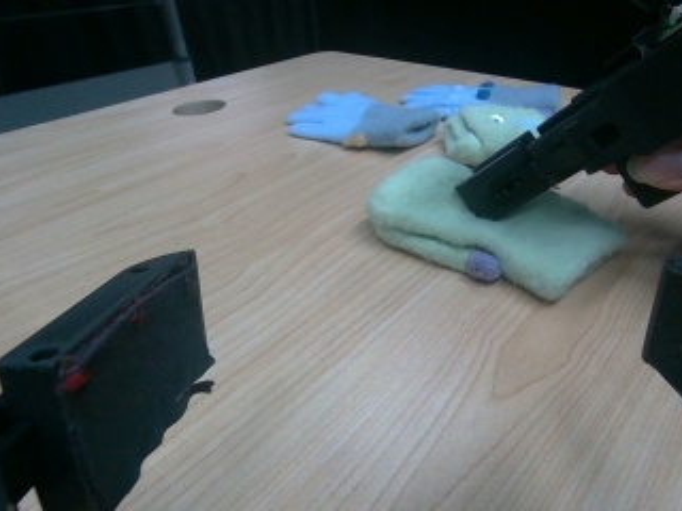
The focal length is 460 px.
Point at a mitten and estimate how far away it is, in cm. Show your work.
Pixel: (546, 245)
Endpoints: (373, 191), (599, 262)
Apparent size = sqrt((599 - 373)^2 + (262 - 191)^2) = 237 px
Real size ≈ 10.8 cm
Distance = focal length * real size / apparent size = 460 * 10.8 / 237 = 21.0 cm
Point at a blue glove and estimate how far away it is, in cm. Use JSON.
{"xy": [352, 122], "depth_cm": 36.0}
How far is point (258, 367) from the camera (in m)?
0.17
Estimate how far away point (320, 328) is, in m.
0.19
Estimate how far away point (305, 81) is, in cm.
50.6
